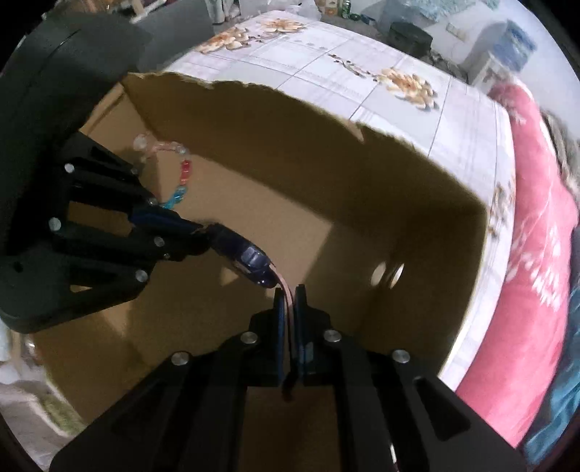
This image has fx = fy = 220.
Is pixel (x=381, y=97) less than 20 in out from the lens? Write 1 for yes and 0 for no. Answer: 1
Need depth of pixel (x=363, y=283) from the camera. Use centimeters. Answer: It's about 17.4 cm away.
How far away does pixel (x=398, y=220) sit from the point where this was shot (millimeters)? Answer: I'd estimate 133 mm.
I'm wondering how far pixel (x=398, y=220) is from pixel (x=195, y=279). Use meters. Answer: They're about 0.164 m apart.
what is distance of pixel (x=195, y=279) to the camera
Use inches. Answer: It's roughly 7.0 in from the lens.
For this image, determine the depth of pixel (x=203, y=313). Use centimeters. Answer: Roughly 17.2 cm.
